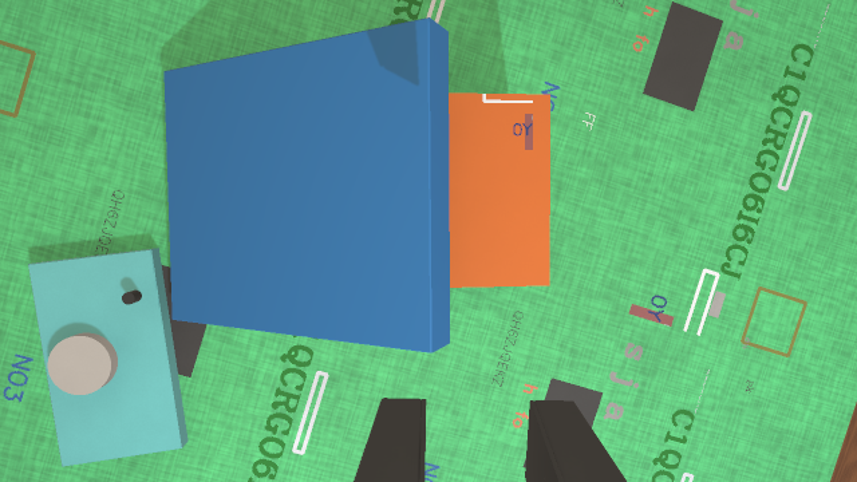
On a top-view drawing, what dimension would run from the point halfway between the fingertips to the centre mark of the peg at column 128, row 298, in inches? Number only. 5
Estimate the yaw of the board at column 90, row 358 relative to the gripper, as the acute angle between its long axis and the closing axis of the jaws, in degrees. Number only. 82
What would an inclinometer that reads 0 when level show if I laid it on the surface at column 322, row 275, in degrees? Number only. 32
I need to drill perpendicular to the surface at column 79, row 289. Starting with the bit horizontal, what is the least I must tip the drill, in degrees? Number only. 90
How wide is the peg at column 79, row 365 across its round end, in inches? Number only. 1
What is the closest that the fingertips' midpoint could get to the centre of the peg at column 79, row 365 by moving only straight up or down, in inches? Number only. 6
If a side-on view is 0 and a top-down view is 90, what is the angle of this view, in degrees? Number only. 84
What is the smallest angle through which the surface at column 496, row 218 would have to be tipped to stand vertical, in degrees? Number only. 90
